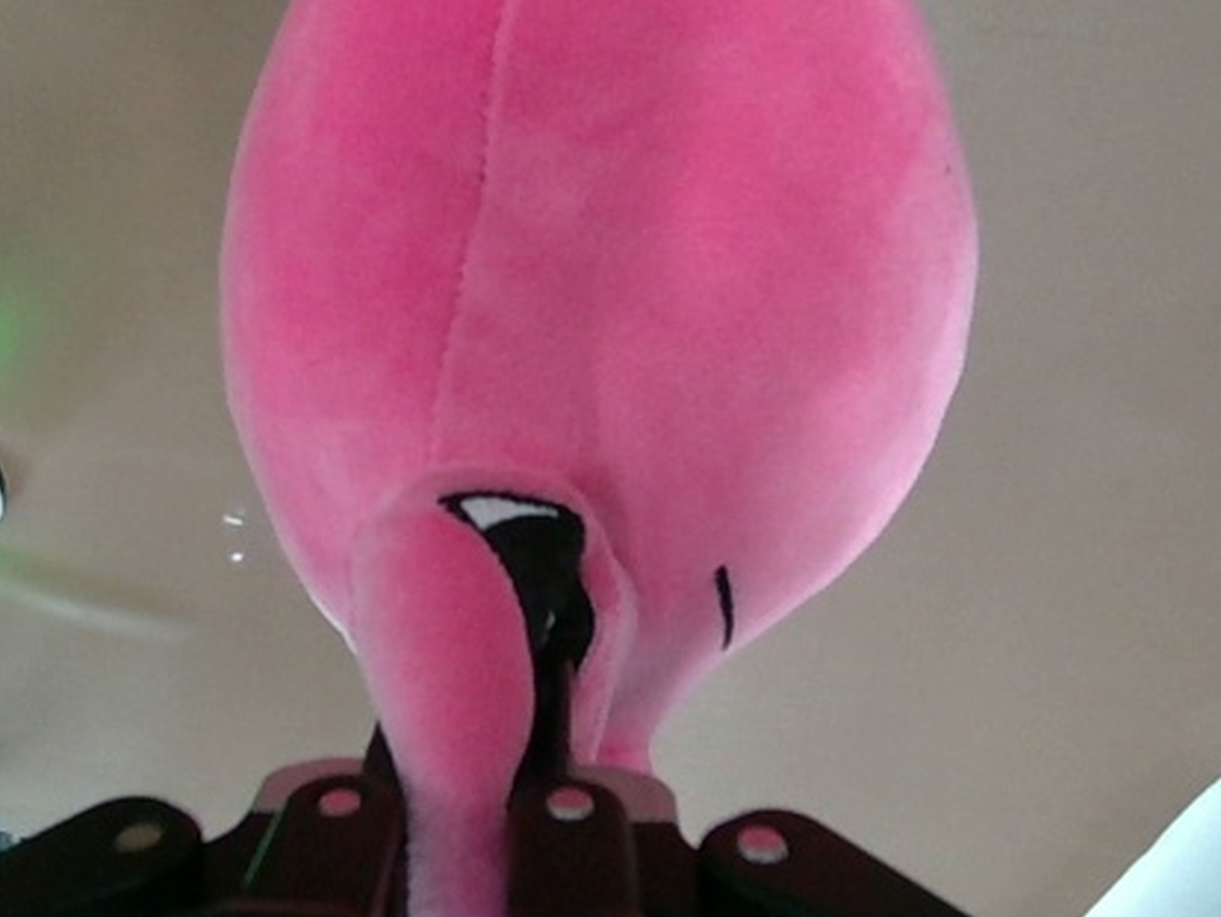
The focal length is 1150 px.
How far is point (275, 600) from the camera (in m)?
0.90
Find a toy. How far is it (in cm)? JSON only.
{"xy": [606, 237], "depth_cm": 15.3}
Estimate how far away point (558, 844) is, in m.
0.11
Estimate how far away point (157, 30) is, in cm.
59.1
